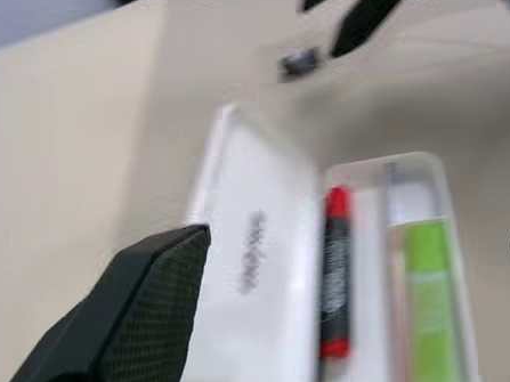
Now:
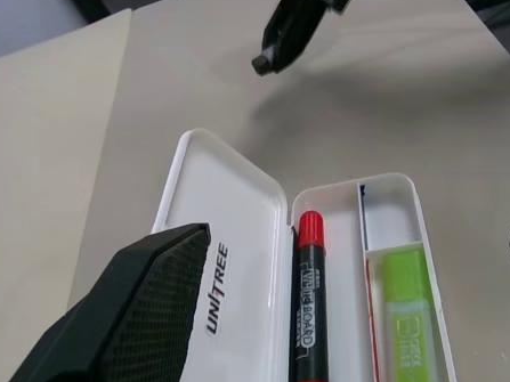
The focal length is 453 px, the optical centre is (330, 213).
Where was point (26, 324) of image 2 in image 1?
[71, 281]
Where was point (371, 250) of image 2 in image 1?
[396, 223]
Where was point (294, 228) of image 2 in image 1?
[326, 199]
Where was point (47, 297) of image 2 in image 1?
[89, 257]
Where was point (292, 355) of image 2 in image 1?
[318, 317]
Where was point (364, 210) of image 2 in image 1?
[391, 186]
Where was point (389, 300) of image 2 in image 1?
[413, 270]
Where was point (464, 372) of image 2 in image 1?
[481, 336]
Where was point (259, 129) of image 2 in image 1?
[291, 107]
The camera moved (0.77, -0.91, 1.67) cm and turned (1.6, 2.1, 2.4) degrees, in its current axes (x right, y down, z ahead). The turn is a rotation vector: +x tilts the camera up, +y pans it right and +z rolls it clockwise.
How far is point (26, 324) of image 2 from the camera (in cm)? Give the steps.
In image 1: (71, 281)
Lens distortion: small
Corrected for the turn = (71, 281) rotated by (-1.6, -2.1, -2.4) degrees = (51, 307)
Shift in x = 51 - 26 = 25 px
Pixels from centre = 51 - 330 = -279 px
Depth = (focal length * move right - pixels from centre * move ahead) / shift = (453 * 0.77 - (-279) * 1.67) / 25 = (348.81 - (-465.93)) / 25 = 814.74 / 25 = 32.6 cm
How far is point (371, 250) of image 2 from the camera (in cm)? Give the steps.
In image 1: (396, 223)
Lens distortion: small
Corrected for the turn = (396, 223) rotated by (-1.6, -2.1, -2.4) degrees = (380, 233)
Shift in y = 233 - 250 = -17 px
Pixels from centre = 233 - 213 = 20 px
Depth = (focal length * move down - pixels from centre * move ahead) / shift = (453 * (-0.91) - 20 * 1.67) / (-17) = (-412.23 - 33.4) / (-17) = -445.63 / (-17) = 26.2 cm
